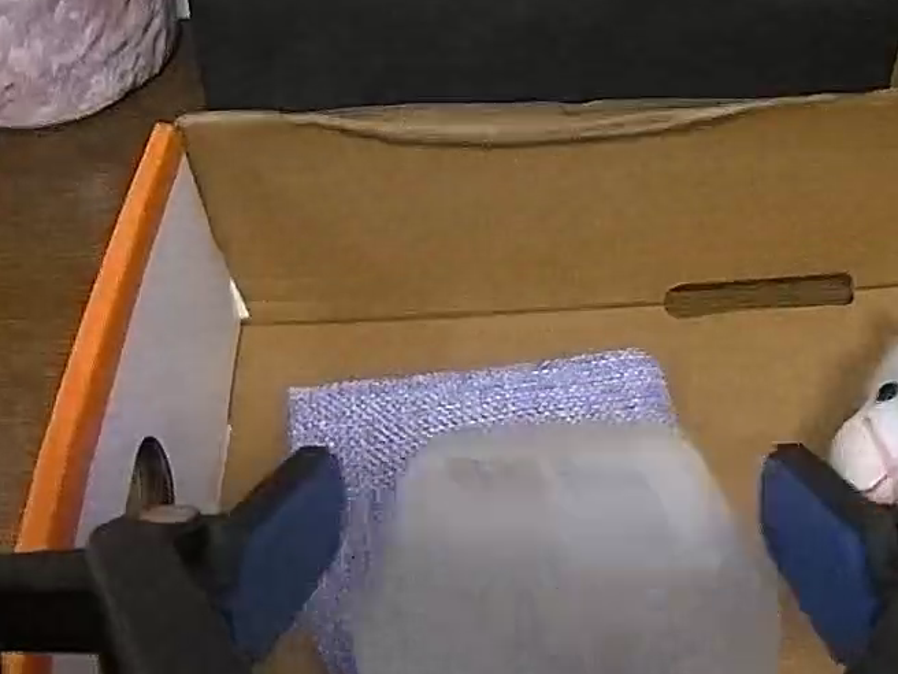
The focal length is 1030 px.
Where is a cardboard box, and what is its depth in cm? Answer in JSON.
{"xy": [767, 244], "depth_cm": 29.5}
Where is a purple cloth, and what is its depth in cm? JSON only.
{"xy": [371, 423], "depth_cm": 24.2}
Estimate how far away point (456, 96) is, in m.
0.368
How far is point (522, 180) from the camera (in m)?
0.271
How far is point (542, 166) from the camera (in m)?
0.269
